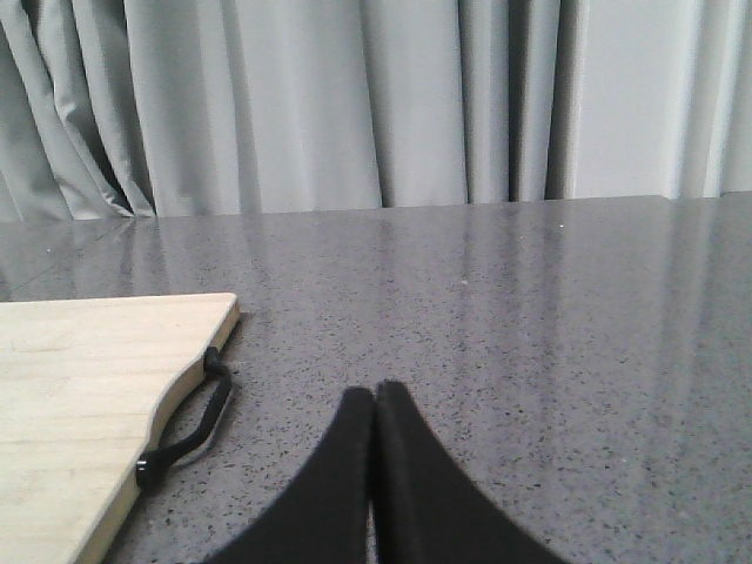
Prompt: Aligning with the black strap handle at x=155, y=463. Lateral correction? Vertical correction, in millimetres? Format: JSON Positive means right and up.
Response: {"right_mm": -99, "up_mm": -100}

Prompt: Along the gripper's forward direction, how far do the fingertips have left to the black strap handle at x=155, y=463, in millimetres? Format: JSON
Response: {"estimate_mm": 114}

